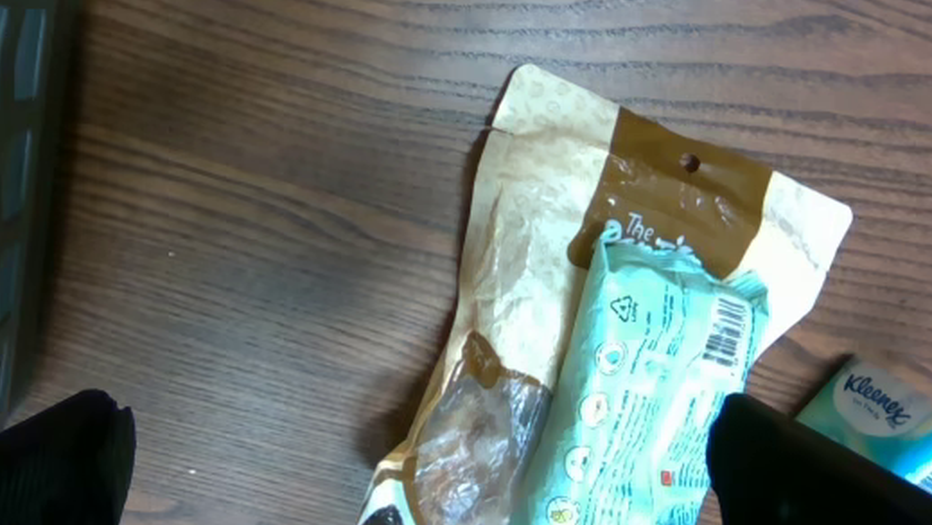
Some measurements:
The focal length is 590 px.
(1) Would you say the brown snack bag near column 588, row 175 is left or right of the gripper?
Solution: Right
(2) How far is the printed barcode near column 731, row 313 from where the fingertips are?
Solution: 6.8 in
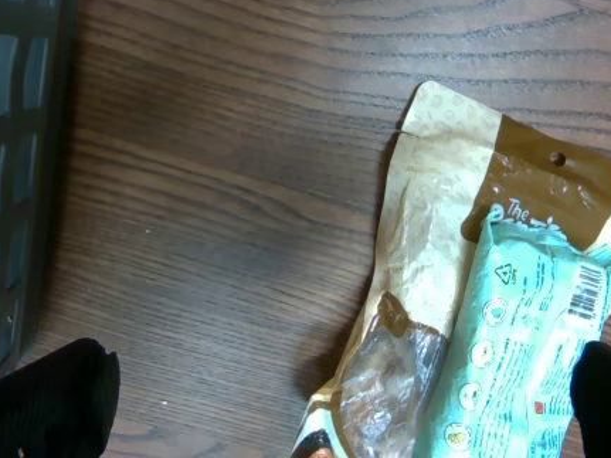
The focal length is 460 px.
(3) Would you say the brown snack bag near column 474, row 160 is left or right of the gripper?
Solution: Right
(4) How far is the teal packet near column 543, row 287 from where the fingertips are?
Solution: 5.8 in
